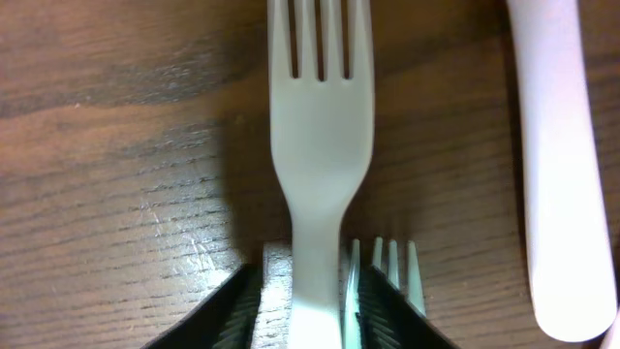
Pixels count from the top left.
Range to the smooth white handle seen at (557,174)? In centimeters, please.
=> roughly 8.4 centimeters
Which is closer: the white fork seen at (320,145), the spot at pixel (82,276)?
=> the white fork seen at (320,145)
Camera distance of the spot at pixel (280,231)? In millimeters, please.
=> roughly 94 millimeters
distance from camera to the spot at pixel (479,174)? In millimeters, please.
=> roughly 88 millimeters
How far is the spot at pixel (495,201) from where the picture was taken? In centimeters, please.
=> roughly 9.0 centimeters
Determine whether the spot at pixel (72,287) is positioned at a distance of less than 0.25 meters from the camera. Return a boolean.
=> true
